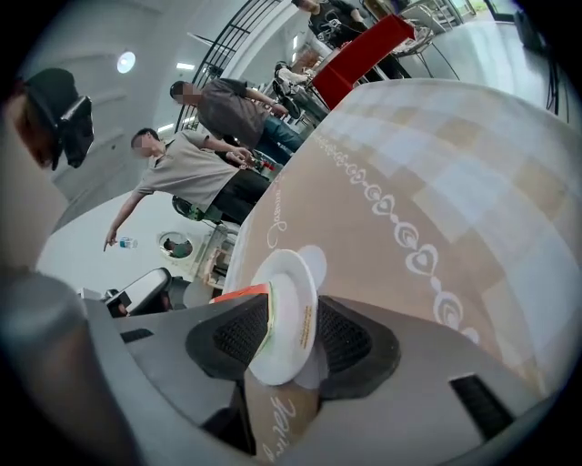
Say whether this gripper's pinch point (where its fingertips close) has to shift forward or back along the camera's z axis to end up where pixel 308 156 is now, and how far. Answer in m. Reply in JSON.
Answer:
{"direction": "forward", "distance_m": 0.165}

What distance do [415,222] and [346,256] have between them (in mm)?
56

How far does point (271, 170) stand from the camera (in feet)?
14.03

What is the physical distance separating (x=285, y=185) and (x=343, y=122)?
183 millimetres

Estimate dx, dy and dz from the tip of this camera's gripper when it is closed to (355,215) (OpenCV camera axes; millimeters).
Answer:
(64, -65, 10)

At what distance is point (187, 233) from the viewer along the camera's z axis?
2.17 metres

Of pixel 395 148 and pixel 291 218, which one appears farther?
pixel 291 218

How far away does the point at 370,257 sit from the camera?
0.09m

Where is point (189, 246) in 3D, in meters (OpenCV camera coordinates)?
(-1.806, 0.315, 2.056)

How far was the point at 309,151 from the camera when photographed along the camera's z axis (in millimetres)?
279

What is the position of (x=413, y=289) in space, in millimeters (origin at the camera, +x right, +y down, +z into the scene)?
(67, 34, 58)

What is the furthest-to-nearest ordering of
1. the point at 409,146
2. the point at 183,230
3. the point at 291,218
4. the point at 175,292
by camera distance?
the point at 183,230
the point at 175,292
the point at 291,218
the point at 409,146

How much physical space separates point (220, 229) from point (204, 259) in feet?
2.11

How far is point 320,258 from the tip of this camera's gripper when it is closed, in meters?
0.05

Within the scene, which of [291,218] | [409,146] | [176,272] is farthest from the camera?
[176,272]

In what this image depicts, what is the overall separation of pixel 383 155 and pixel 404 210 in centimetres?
7.0

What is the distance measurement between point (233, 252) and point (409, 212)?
521mm

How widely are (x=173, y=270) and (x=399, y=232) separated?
2613 millimetres

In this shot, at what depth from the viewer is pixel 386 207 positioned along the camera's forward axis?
0.306 feet

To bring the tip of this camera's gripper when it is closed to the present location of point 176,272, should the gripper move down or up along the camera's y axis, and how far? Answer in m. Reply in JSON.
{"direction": "down", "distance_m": 0.645}

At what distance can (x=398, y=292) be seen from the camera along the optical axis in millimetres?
64

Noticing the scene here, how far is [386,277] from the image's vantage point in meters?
0.07

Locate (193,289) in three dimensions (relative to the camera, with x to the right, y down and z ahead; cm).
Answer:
(-99.0, 61.5, 111.9)

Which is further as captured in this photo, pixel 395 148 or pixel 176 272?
pixel 176 272

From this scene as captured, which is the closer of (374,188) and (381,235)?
(381,235)

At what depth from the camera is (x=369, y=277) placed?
0.08 meters

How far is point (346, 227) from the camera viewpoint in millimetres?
120
